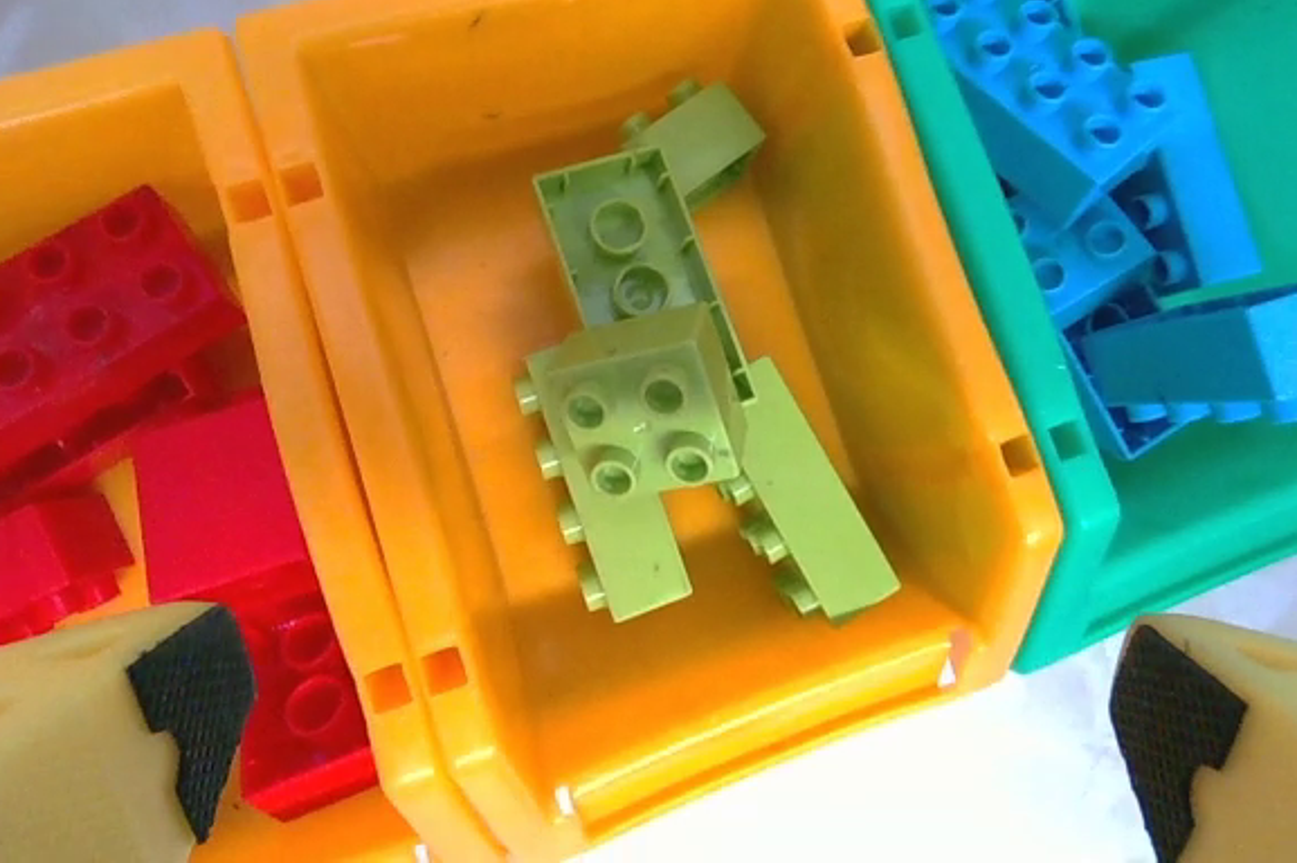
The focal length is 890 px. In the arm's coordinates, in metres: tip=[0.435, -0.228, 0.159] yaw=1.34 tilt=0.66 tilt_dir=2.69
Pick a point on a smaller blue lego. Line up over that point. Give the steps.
Smaller blue lego: pixel (1232, 358)
Where the gripper would land: (594, 569)
Offset right in the picture ≈ 0.124 m
Offset up in the picture ≈ 0.045 m
Picture right, in the arm's axes = (cos(yaw), sin(yaw)) = (cos(1.34), sin(1.34)) = (0.229, 0.973)
Picture up, in the arm's axes = (-sin(yaw), cos(yaw)) = (-0.973, 0.229)
Move = offset right × picture right + offset up × picture up = 0.124 × (0.229, 0.973) + 0.045 × (-0.973, 0.229) = (-0.015, 0.131) m
Goal = tip + move = (0.435, -0.228) + (-0.015, 0.131) = (0.420, -0.097) m
Distance to move = √((-0.015)² + 0.131²) = 0.132 m
Lined up to begin with (within 0.02 m)? 0.132 ≥ 0.02, so no
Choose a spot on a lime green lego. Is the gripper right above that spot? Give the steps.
Lime green lego: pixel (803, 524)
Where the gripper would land: (594, 569)
Offset right in the picture ≈ 0.048 m
Offset up in the picture ≈ 0.010 m
Picture right, in the arm's axes = (cos(yaw), sin(yaw)) = (cos(1.34), sin(1.34)) = (0.229, 0.973)
Picture up, in the arm's axes = (-sin(yaw), cos(yaw)) = (-0.973, 0.229)
Move = offset right × picture right + offset up × picture up = 0.048 × (0.229, 0.973) + 0.010 × (-0.973, 0.229) = (0.001, 0.049) m
Goal = tip + move = (0.435, -0.228) + (0.001, 0.049) = (0.436, -0.179) m
Distance to move = √(0.001² + 0.049²) = 0.049 m
Lined up (within 0.02 m)? 0.049 ≥ 0.02, so no
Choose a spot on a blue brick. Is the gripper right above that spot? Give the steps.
Blue brick: pixel (1068, 122)
Where the gripper would land: (594, 569)
Offset right in the picture ≈ 0.103 m
Offset up in the picture ≈ 0.101 m
Picture right, in the arm's axes = (cos(yaw), sin(yaw)) = (cos(1.34), sin(1.34)) = (0.229, 0.973)
Picture up, in the arm's axes = (-sin(yaw), cos(yaw)) = (-0.973, 0.229)
Move = offset right × picture right + offset up × picture up = 0.103 × (0.229, 0.973) + 0.101 × (-0.973, 0.229) = (-0.075, 0.123) m
Goal = tip + move = (0.435, -0.228) + (-0.075, 0.123) = (0.360, -0.105) m
Distance to move = √((-0.075)² + 0.123²) = 0.144 m
Lined up (within 0.02 m)? 0.144 ≥ 0.02, so no
